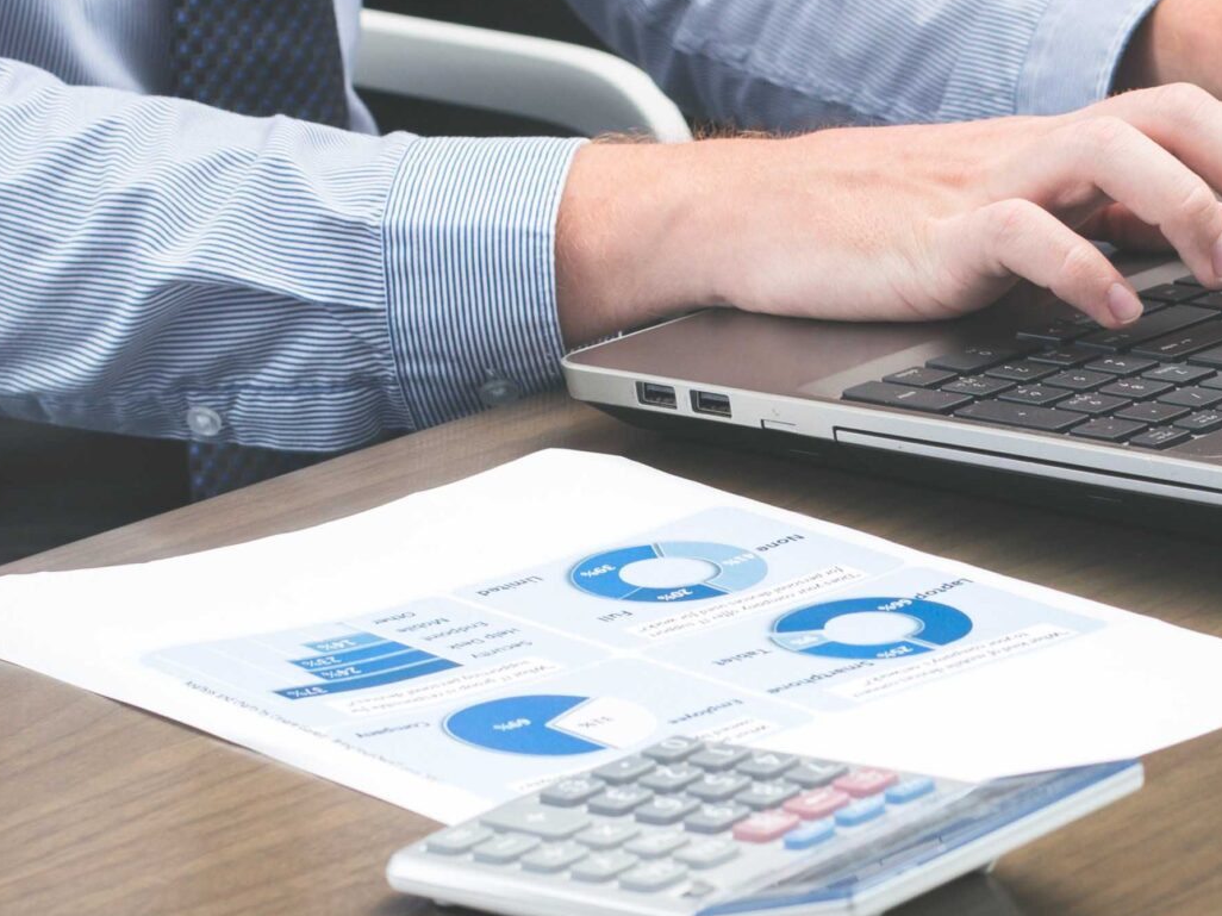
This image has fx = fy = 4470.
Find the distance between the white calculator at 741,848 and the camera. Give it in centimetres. 81.7 cm
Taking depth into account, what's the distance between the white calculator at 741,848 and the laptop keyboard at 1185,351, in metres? 0.269 m
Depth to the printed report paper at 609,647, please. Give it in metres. 0.944 m
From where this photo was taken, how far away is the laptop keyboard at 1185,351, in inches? 41.7 in
